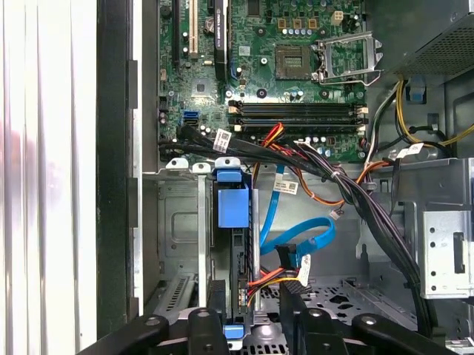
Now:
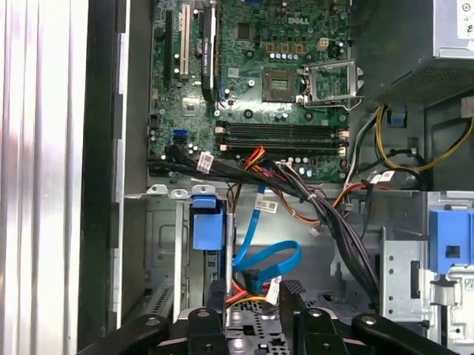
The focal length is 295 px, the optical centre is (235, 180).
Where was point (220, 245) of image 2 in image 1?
[247, 221]
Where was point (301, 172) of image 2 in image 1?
[319, 152]
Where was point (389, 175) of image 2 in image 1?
[418, 147]
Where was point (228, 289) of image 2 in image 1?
[256, 271]
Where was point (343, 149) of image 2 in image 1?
[363, 125]
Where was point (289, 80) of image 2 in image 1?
[303, 56]
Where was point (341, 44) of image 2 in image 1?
[356, 17]
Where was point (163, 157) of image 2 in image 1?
[174, 140]
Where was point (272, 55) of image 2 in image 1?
[284, 31]
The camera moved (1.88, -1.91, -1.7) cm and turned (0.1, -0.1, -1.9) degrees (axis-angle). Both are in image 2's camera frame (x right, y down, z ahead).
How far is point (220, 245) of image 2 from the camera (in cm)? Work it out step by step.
Match in image 1: (247, 221)
Lens distortion: small
Corrected for the turn = (247, 221) rotated by (-0.1, 0.1, 1.9) degrees = (246, 222)
Parallax in x = 246 - 220 = 26 px
Pixels from centre = 246 - 235 = 11 px
Depth = (focal length * move right - pixels from centre * move ahead) / parallax = (295 * 1.88 - 11 * (-1.7)) / 26 = (554.6 - (-18.7)) / 26 = 573.3 / 26 = 22.0 cm
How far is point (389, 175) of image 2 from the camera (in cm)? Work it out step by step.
Match in image 1: (418, 147)
Lens distortion: small
Corrected for the turn = (418, 147) rotated by (-0.1, 0.1, 1.9) degrees = (420, 154)
Parallax in x = 420 - 389 = 31 px
Pixels from centre = 420 - 235 = 185 px
Depth = (focal length * move right - pixels from centre * move ahead) / parallax = (295 * 1.88 - 185 * (-1.7)) / 31 = (554.6 - (-314.5)) / 31 = 869.1 / 31 = 28.0 cm
